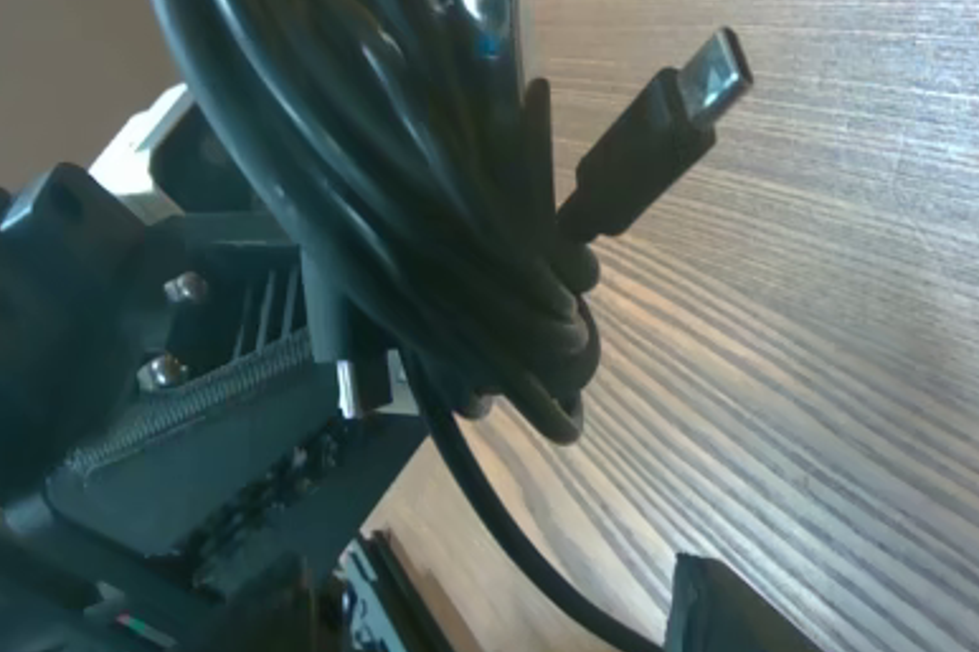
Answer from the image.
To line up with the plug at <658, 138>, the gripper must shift right.
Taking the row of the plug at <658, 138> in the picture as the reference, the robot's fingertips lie below it.
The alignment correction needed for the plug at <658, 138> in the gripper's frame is 1.6 cm to the right and 5.1 cm up.
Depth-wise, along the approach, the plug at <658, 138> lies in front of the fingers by 1.0 cm.
